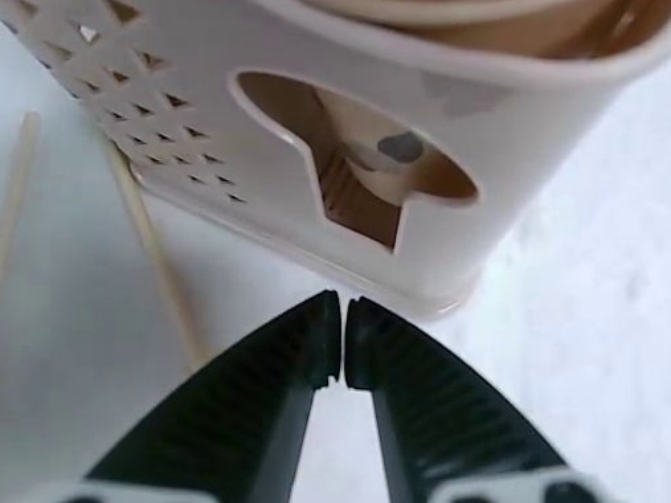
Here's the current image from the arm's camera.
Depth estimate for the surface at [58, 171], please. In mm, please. 241 millimetres.
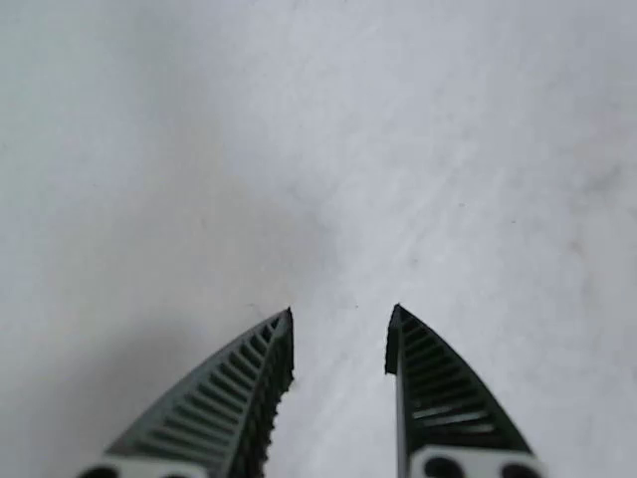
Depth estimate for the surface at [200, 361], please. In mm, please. 157 millimetres.
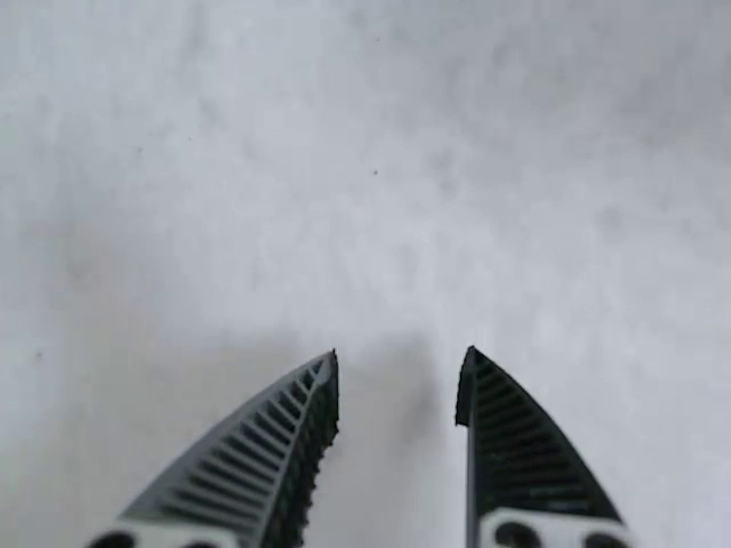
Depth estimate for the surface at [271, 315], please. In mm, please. 140 millimetres.
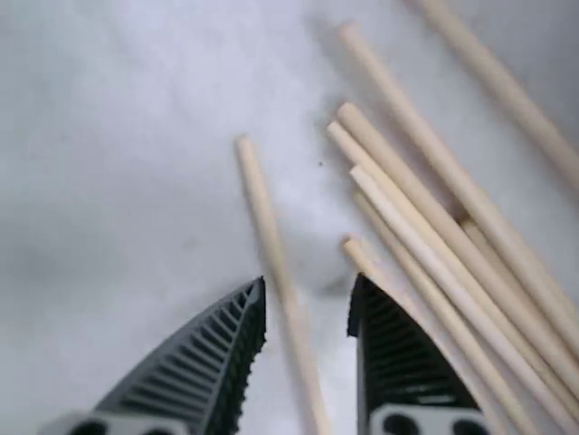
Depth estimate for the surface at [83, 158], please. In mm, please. 113 millimetres.
